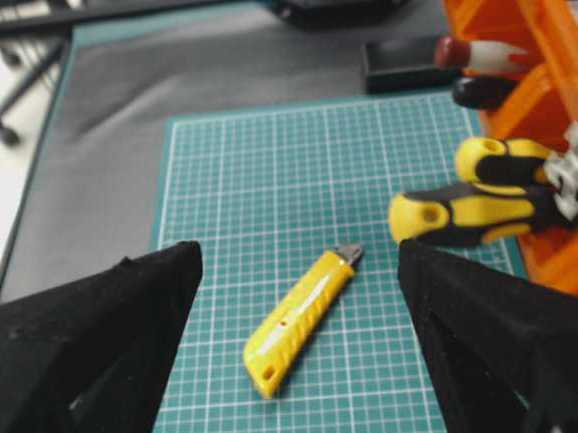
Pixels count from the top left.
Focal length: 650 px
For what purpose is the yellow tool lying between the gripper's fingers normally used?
Cutting thin materials.

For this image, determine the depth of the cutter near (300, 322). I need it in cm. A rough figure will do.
45

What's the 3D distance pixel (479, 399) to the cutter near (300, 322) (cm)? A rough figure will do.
33

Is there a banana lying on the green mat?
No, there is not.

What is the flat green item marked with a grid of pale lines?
A cutting mat.

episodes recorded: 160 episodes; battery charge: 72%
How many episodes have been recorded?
160 episodes.

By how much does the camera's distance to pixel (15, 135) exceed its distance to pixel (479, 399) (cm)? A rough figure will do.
171

